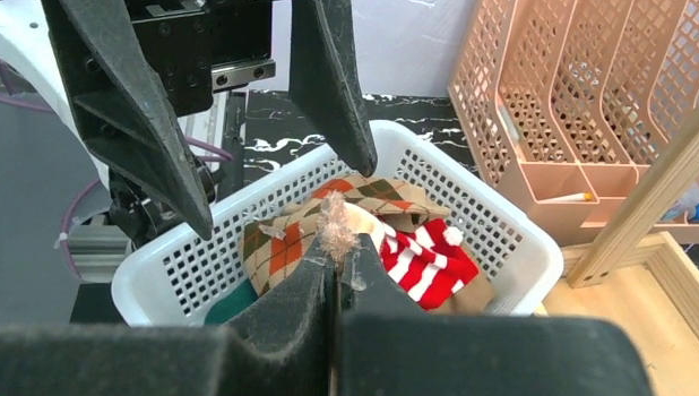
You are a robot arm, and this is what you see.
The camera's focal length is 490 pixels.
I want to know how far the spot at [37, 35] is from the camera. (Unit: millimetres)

It's about 447 mm away.

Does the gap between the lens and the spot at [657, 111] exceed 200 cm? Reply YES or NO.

NO

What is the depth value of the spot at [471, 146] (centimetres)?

71.1 cm.

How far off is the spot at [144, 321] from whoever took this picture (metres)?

I'd say 0.381 m.

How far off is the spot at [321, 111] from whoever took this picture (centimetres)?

22.6 cm, roughly.

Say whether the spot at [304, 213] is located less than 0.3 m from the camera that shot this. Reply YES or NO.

NO

